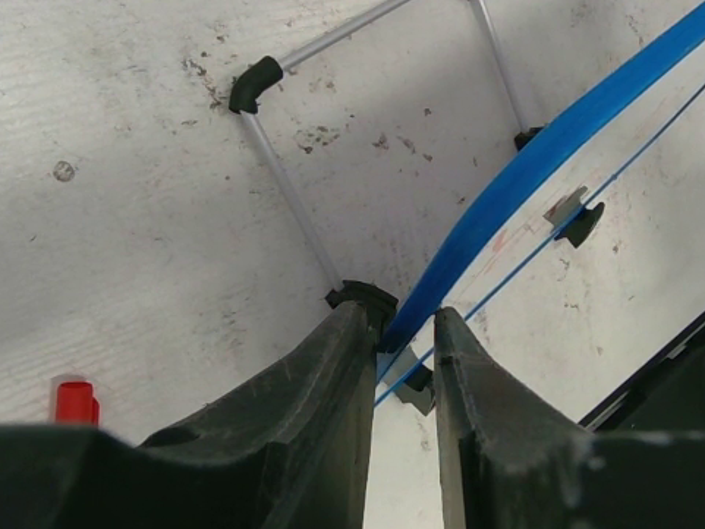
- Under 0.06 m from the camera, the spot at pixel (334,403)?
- nope
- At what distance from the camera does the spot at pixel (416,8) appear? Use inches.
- I'd estimate 12.0 in.
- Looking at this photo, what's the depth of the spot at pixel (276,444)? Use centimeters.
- 6.9 cm from the camera.
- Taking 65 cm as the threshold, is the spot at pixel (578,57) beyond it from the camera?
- nope
